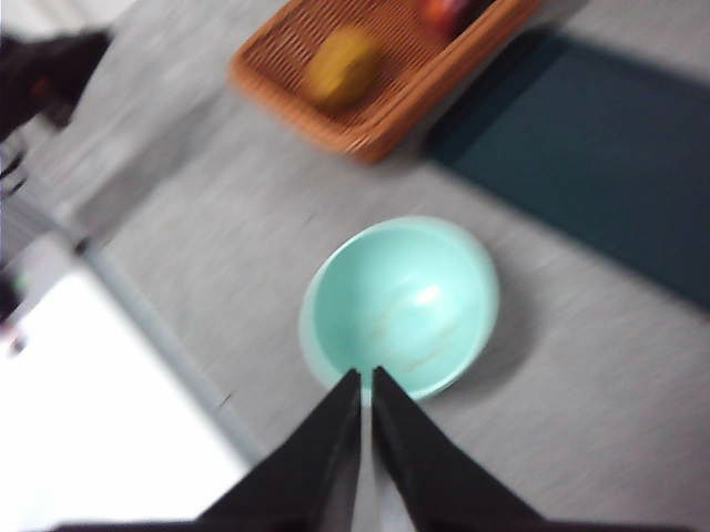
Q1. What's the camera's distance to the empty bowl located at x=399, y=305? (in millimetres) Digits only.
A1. 368

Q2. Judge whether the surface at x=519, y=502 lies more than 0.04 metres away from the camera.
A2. Yes.

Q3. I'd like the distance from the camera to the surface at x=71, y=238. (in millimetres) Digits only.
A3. 513

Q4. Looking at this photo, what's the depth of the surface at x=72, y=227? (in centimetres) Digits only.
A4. 51.9

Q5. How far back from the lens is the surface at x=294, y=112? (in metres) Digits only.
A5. 0.414

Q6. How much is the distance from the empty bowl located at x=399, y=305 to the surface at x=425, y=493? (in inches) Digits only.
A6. 11.7

